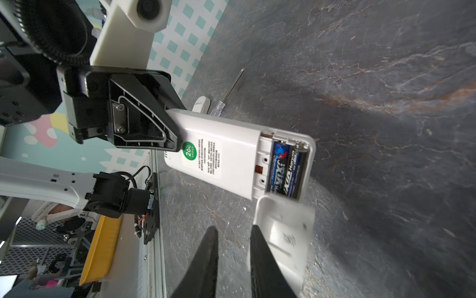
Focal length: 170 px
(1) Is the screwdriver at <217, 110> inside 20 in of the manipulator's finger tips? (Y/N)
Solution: Y
